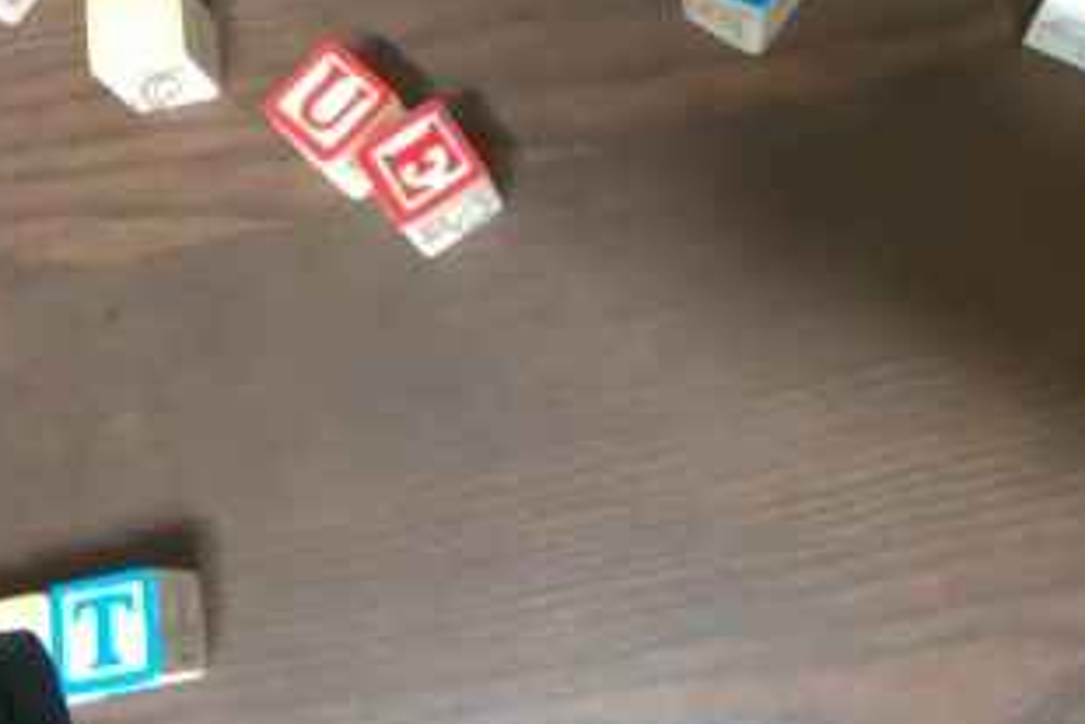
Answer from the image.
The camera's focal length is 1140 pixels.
Query: If the arm is centered on the red-lettered cube at (425, 169) and needs to be centered on the pale yellow-faced cube at (152, 33), does it move left or right in the camera view?
Result: left
Query: Scanning the photo from its right edge to its left, does the centre come before or after the pale yellow-faced cube at (152, 33)?
Result: before
